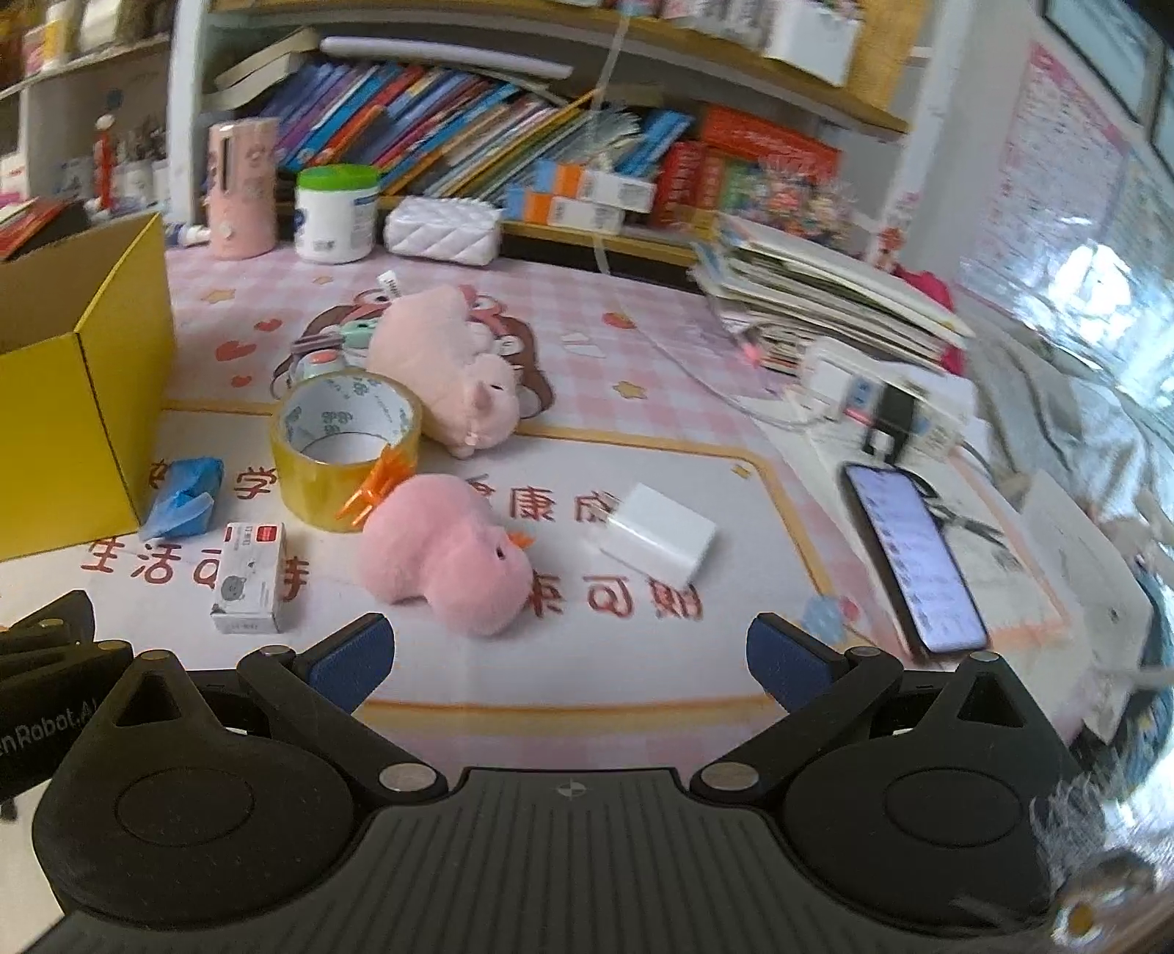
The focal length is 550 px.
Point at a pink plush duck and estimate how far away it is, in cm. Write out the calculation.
Pixel: (456, 566)
Edge pixels: (368, 516), (531, 586)
Span in the image = √((531 - 368)² + (586 - 516)²) = 177 px
True span ≈ 7.8 cm
Depth = focal length · true span / span in the image = 550 · 7.8 / 177 = 24.2 cm
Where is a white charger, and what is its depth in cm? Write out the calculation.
Pixel: (657, 544)
Edge pixels: (612, 512), (703, 562)
Span in the image = √((703 - 612)² + (562 - 512)²) = 104 px
True span ≈ 5.4 cm
Depth = focal length · true span / span in the image = 550 · 5.4 / 104 = 28.6 cm
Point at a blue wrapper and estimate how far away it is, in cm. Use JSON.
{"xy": [180, 496], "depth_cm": 22.7}
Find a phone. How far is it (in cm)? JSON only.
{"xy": [918, 558], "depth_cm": 31.4}
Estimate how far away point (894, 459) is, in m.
0.412
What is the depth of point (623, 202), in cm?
62.8
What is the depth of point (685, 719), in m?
0.230
